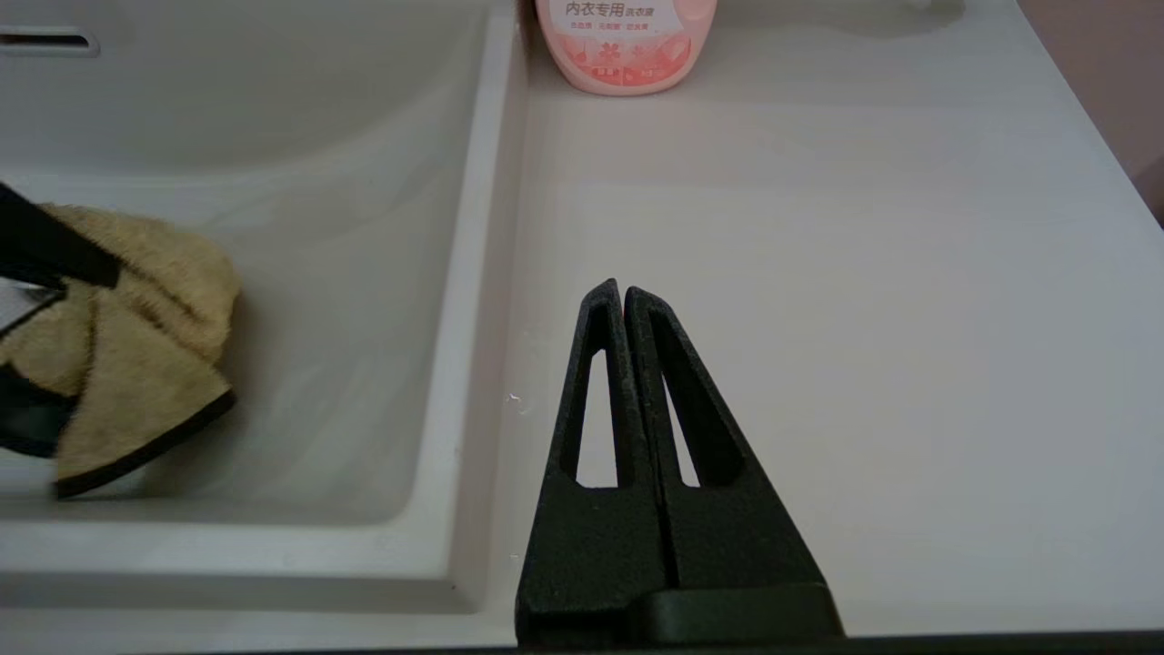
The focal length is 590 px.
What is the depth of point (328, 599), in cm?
21.9
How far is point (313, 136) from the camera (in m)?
0.408
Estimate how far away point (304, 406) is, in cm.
32.1
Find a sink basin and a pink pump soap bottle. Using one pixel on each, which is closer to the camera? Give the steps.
Sink basin: pixel (296, 125), depth ≈ 40.3 cm
Pink pump soap bottle: pixel (624, 44), depth ≈ 35.1 cm
Depths: 35.1 < 40.3
Closer: pink pump soap bottle
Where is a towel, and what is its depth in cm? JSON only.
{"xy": [111, 357], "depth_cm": 24.3}
